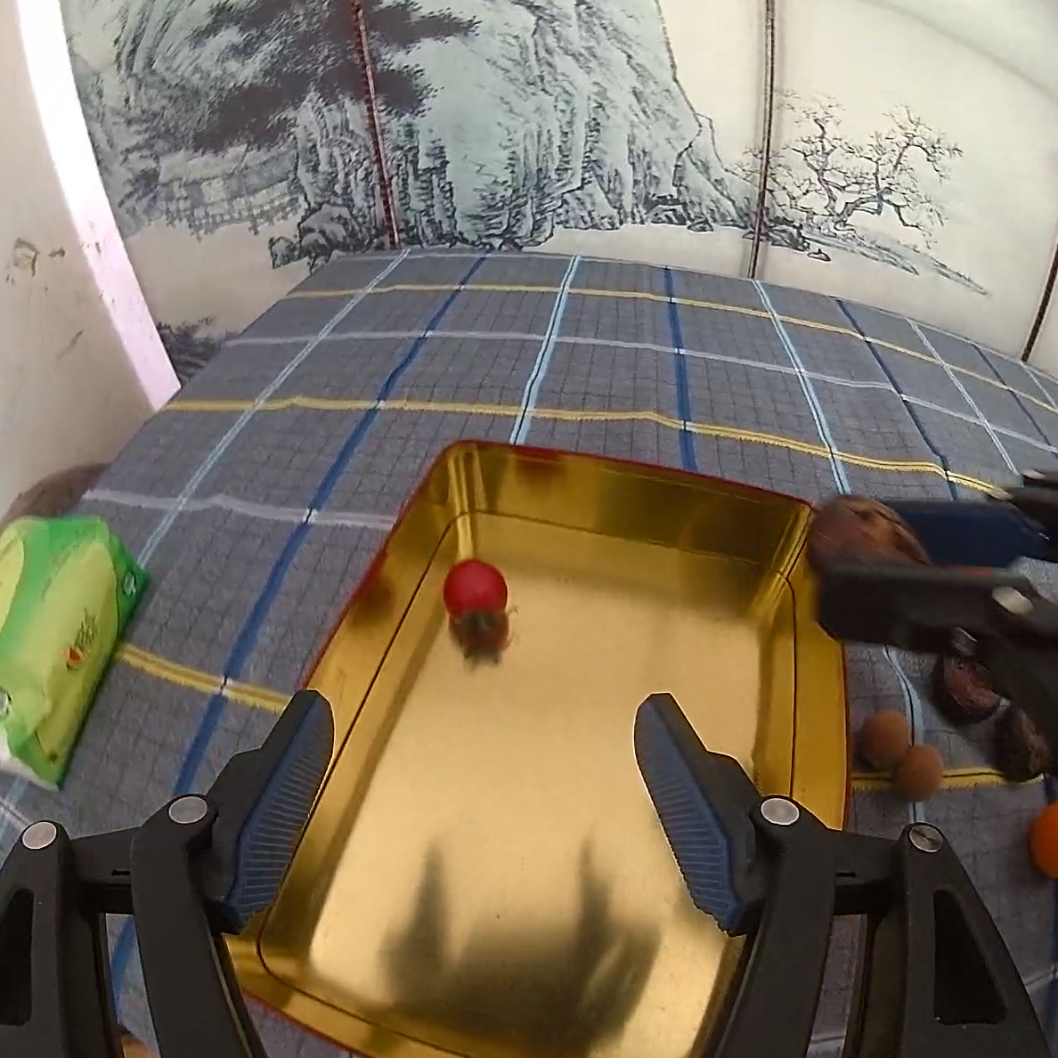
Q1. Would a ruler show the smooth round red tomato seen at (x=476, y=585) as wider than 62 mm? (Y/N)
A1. N

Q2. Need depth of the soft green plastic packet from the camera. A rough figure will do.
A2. 187 mm

